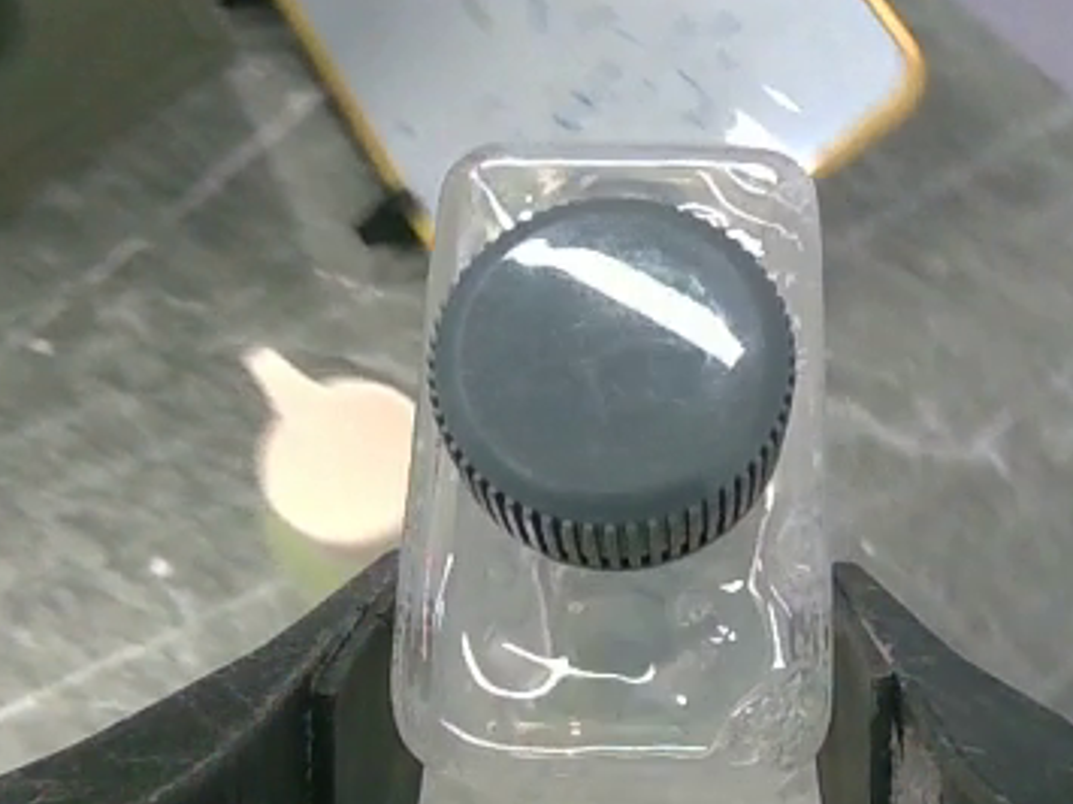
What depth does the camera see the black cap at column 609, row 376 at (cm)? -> Approximately 11.2 cm
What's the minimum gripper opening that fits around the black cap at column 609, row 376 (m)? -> Approximately 0.035 m
